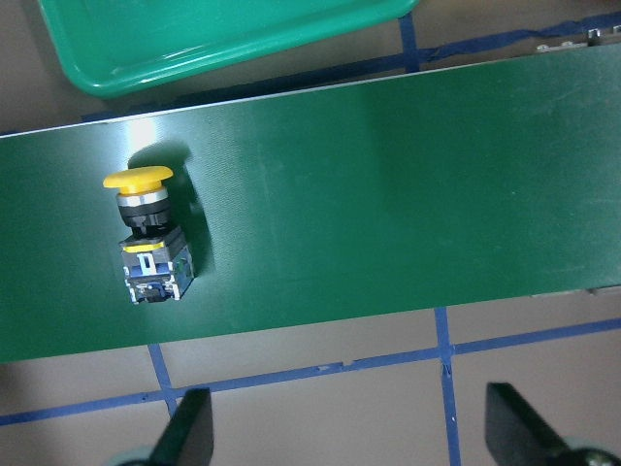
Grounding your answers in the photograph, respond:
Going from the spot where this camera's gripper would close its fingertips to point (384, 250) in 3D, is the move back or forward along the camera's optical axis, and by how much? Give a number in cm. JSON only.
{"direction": "forward", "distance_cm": 13.1}

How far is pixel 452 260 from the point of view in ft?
0.96

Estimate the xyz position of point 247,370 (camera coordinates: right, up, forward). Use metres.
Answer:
(-0.057, -0.120, 0.396)

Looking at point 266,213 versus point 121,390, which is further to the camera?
point 121,390

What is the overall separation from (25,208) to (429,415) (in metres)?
0.36

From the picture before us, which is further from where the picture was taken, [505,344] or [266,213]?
[505,344]

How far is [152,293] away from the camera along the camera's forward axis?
264 millimetres

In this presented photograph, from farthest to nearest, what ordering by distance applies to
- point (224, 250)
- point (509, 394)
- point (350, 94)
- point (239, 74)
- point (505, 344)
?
point (505, 344), point (239, 74), point (224, 250), point (350, 94), point (509, 394)

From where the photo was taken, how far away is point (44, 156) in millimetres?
278

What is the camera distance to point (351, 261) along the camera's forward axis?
29.3cm

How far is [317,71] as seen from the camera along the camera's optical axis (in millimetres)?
328

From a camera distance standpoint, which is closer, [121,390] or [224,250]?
[224,250]

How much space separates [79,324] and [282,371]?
0.17 m

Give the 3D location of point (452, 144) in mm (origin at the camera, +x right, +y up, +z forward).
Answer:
(85, 54, 274)

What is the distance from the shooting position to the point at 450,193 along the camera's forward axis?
28.2cm

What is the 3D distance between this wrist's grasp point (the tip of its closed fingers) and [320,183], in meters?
0.15

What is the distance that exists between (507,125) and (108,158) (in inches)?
9.64

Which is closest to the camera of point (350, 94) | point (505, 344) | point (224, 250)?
point (350, 94)

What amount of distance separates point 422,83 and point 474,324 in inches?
8.47

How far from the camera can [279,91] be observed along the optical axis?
1.087ft

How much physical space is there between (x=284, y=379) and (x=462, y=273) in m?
0.19

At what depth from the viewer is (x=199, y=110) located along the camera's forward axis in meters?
0.27

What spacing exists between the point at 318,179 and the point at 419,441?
0.28 meters

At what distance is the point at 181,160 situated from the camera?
279mm

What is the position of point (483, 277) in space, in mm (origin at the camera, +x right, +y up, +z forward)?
(111, -29, 294)

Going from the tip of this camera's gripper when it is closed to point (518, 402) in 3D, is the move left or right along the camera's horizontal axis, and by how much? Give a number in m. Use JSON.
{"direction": "right", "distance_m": 0.047}

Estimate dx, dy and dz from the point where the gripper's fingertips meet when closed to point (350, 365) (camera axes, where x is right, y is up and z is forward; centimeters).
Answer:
(2.1, -5.8, 23.3)
